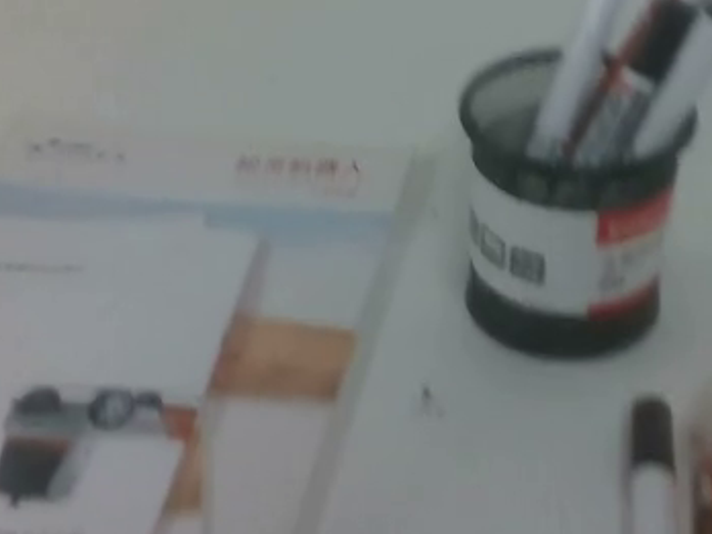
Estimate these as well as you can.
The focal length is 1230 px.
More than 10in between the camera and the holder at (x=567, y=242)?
Yes

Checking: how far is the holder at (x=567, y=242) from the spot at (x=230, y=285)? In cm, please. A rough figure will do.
16

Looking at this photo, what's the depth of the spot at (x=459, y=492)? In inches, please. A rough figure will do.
18

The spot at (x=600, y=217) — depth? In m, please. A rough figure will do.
0.46

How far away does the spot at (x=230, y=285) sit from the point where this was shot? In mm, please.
551

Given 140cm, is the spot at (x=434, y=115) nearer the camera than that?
Yes

